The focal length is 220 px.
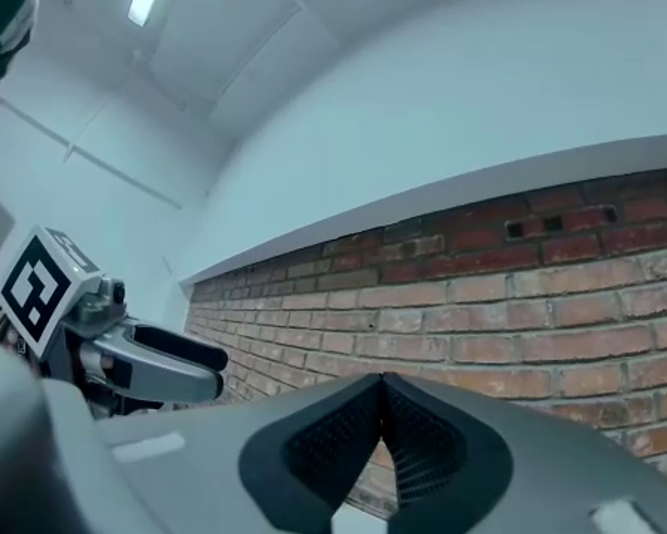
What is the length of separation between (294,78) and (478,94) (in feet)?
6.263

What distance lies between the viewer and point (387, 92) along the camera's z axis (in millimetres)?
602

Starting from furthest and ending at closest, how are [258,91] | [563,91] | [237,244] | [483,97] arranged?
[258,91]
[237,244]
[483,97]
[563,91]

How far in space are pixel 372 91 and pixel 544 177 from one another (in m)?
0.661

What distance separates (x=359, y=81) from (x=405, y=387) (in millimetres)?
1103

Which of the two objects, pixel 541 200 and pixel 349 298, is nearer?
pixel 541 200

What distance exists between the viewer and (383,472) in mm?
369

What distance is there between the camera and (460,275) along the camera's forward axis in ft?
1.331

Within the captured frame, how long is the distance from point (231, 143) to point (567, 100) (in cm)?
302.5

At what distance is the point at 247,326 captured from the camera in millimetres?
967

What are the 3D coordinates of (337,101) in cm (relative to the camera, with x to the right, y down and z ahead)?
(-1.3, -69.9, 84.3)

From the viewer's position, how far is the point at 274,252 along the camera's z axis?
846 mm

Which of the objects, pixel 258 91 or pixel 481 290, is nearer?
pixel 481 290

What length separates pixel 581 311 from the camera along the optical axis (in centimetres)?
22.4

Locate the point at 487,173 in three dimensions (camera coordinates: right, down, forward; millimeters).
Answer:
(253, -163, 305)

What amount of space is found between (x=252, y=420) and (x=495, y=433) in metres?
0.079

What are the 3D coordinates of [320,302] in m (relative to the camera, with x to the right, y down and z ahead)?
(-0.040, 0.107, 0.681)

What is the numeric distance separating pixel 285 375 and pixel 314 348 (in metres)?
0.160

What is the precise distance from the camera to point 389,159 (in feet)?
1.539

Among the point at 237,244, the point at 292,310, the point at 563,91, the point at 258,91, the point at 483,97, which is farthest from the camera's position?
the point at 258,91

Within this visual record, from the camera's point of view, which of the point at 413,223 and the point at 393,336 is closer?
the point at 393,336

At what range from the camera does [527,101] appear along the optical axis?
26.5 centimetres

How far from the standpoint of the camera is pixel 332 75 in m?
1.102
